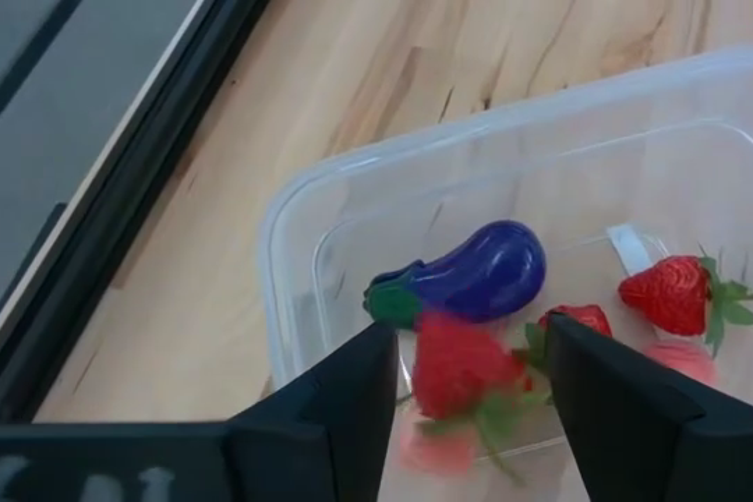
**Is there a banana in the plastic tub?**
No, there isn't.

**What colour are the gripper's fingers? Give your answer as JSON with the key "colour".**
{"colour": "black"}

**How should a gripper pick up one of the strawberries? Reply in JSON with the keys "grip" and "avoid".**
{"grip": "close gently around the body of the fruit", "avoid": "pulling on the leaves or squeezing hard"}

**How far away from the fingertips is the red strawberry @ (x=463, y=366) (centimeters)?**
Around 6.0 cm, I'd say.

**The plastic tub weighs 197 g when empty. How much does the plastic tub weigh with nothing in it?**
The plastic tub weighs 197 g when empty.

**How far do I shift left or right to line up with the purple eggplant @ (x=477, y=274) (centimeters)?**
Around 0.9 cm to the right.

